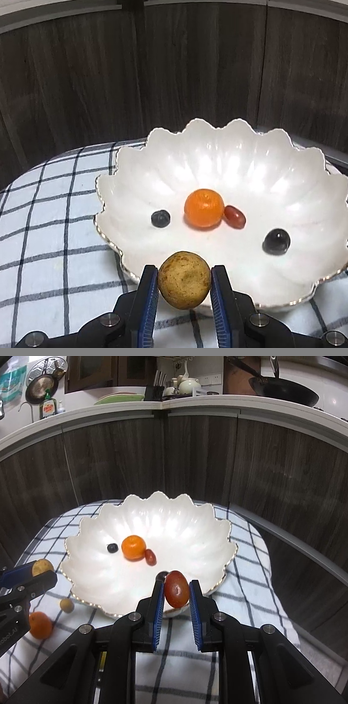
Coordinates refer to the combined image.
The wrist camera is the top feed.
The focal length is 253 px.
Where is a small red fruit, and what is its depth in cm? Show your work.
Position in the image: (234, 216)
Edge pixels: (223, 212), (245, 223)
Span in pixels = √((245 - 223)² + (223 - 212)²) = 25 px
Real span ≈ 2.9 cm
Distance from the camera = focal length × real span / span in pixels = 253 × 2.9 / 25 = 29.3 cm
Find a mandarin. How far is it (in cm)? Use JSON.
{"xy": [205, 208], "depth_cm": 27.3}
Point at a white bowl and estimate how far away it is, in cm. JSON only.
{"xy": [311, 191], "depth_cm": 29.8}
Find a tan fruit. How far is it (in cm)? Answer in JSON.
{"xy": [184, 280], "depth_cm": 10.6}
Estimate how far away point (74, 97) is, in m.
0.55
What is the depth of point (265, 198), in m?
0.33
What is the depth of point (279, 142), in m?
0.33
